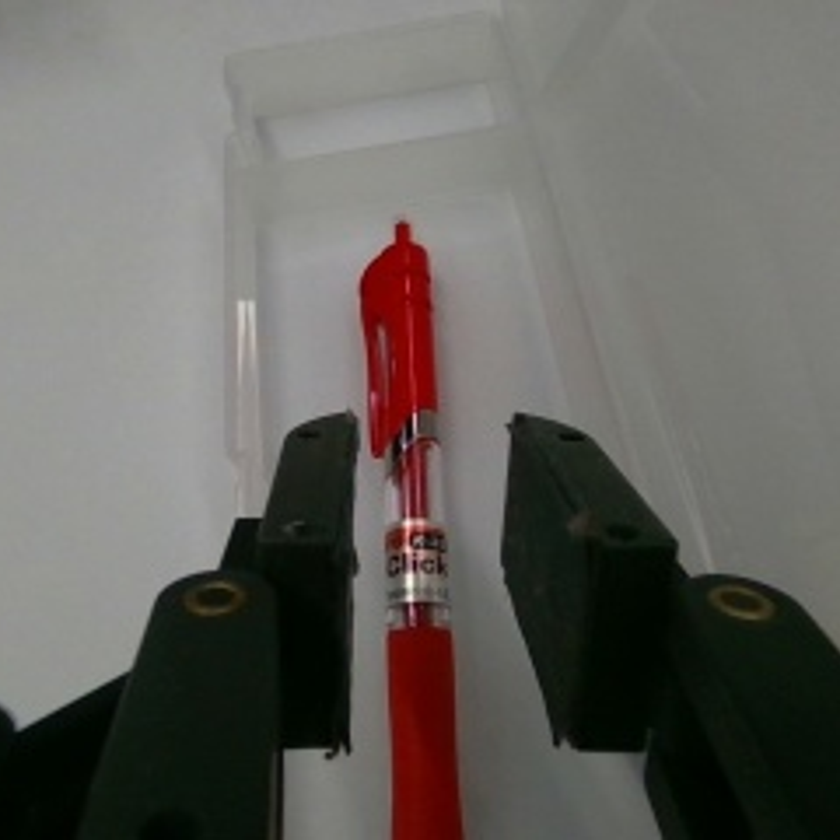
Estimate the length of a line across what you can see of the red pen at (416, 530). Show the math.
Real span ≈ 1.0 cm
Endpoints: (385, 532), (441, 529)
Span in the image = sqrt((441 - 385)^2 + (532 - 529)^2) = 56 px
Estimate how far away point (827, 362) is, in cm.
15.7
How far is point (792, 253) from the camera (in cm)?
17.0
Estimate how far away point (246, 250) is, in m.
0.191
